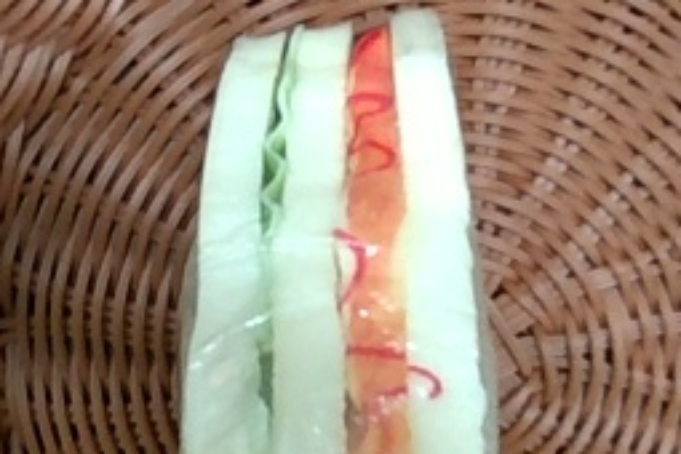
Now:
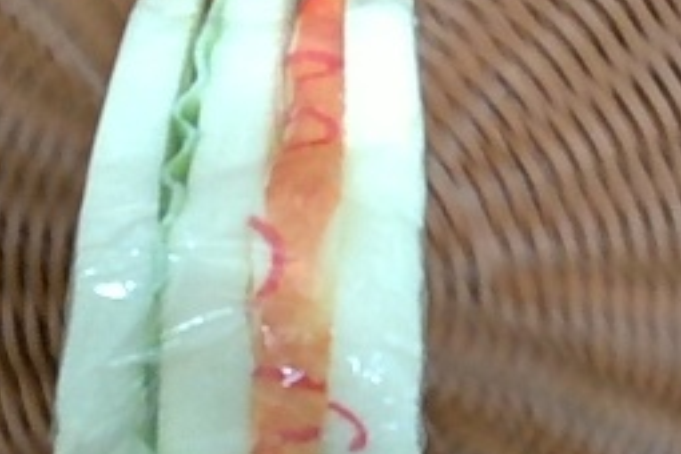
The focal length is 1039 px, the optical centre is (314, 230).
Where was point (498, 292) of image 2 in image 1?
[630, 361]
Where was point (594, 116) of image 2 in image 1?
out of view
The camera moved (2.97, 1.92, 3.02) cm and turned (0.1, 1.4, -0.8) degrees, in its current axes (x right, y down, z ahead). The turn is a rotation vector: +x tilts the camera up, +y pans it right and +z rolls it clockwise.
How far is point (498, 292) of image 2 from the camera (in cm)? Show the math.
Same point in image 1: (630, 361)
Lens distortion: small
Corrected for the turn = (630, 361) rotated by (-0.1, -1.4, 0.8) degrees = (601, 366)
Disparity in x = 601 - 498 = 103 px
Pixels from centre = 601 - 314 = 287 px
Depth = (focal length * move right - pixels from centre * move ahead) / disparity = (1039 * 2.97 - 287 * 3.02) / 103 = (3085.83 - 866.74) / 103 = 2219.09 / 103 = 21.5 cm
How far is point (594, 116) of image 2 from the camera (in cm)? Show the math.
Same point in image 1: out of view, so can't triangulate
Depth by eye: about 21.9 cm
